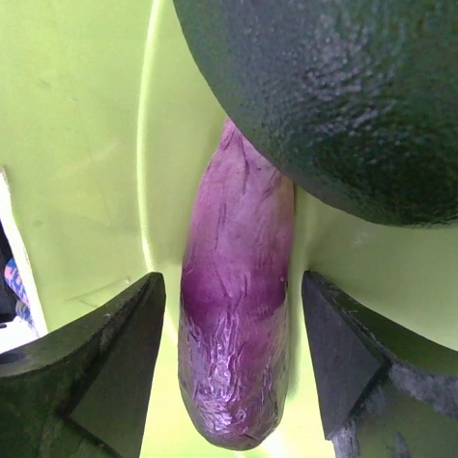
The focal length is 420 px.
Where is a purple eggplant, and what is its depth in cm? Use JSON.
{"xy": [233, 329], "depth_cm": 13.5}
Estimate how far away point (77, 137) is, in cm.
11.1
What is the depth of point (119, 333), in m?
0.094
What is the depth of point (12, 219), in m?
0.113
